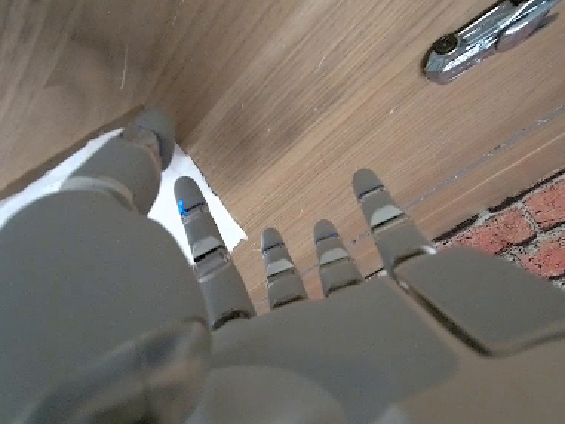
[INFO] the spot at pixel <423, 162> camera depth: 37cm
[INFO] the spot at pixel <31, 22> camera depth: 11cm
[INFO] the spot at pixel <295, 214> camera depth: 35cm
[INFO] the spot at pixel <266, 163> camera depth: 25cm
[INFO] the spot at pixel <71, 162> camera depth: 17cm
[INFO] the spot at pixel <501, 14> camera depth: 22cm
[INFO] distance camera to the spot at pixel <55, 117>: 15cm
